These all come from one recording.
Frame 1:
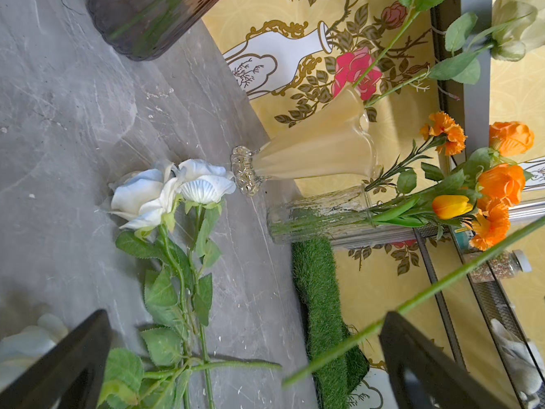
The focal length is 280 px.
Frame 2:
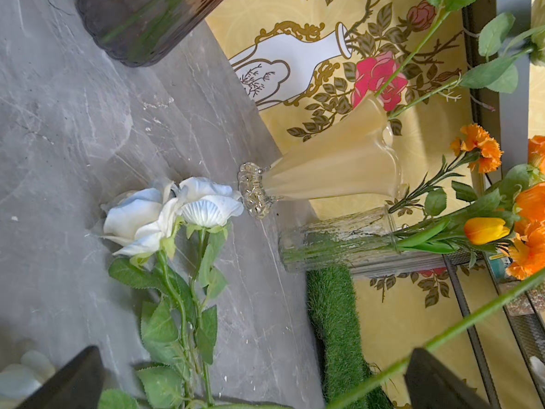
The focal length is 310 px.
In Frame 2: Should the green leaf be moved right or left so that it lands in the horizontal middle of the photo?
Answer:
right
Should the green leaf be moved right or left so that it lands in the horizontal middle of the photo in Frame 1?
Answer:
right
